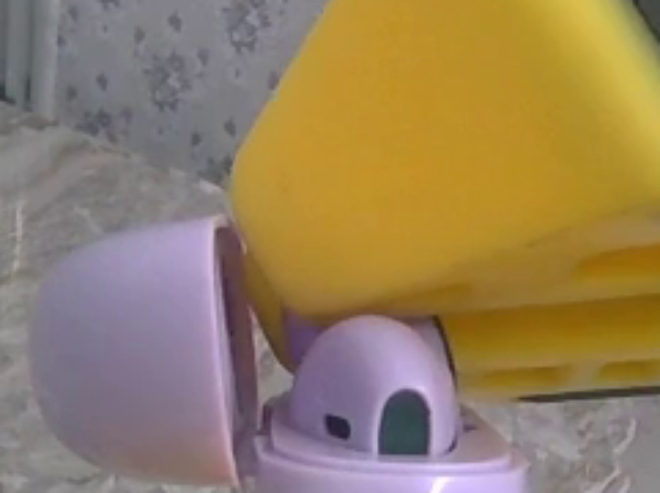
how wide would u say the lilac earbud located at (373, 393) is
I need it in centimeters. 1.1 centimeters.
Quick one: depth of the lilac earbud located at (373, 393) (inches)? 2.8 inches.
